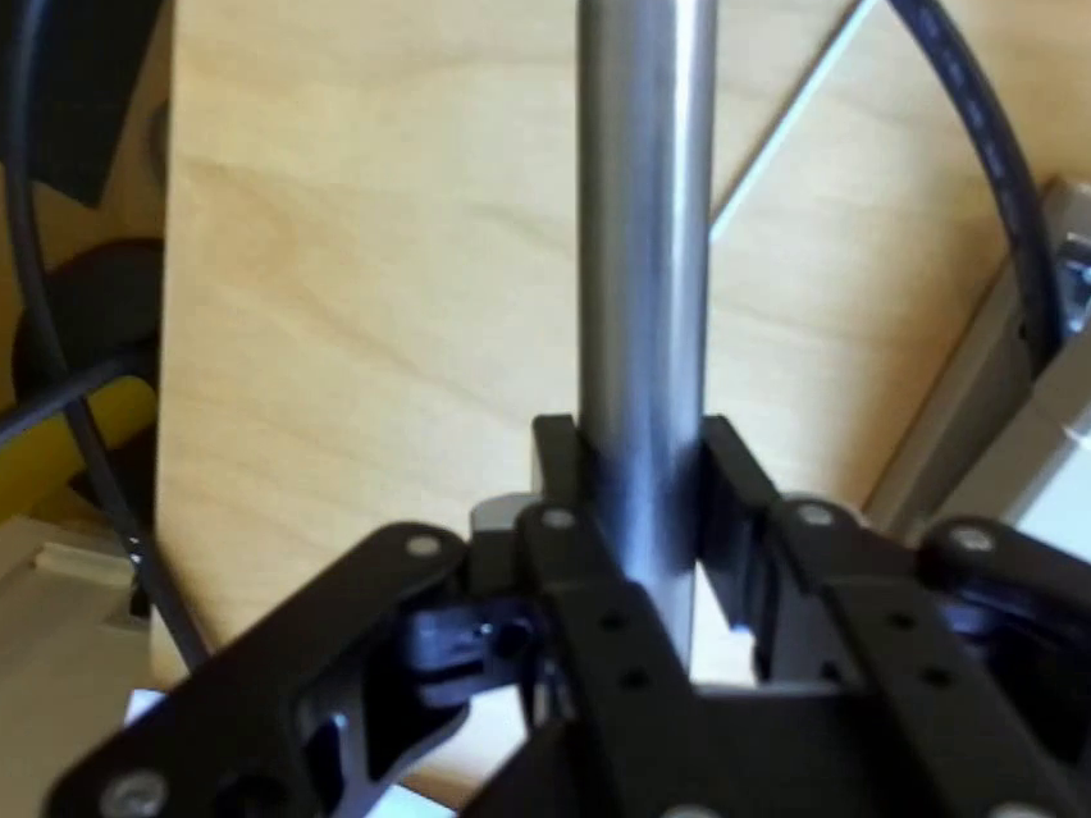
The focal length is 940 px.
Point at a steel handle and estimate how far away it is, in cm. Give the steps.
Position in the image: (647, 215)
Endpoints: (579, 317), (706, 317)
Span in the image = 706 - 579 = 127 px
Actual span ≈ 2.0 cm
Distance from the camera = focal length · actual span / span in the image = 940 · 2.0 / 127 = 14.8 cm
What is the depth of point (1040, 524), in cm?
18.3
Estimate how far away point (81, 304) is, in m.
1.016
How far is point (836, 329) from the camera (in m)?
0.231
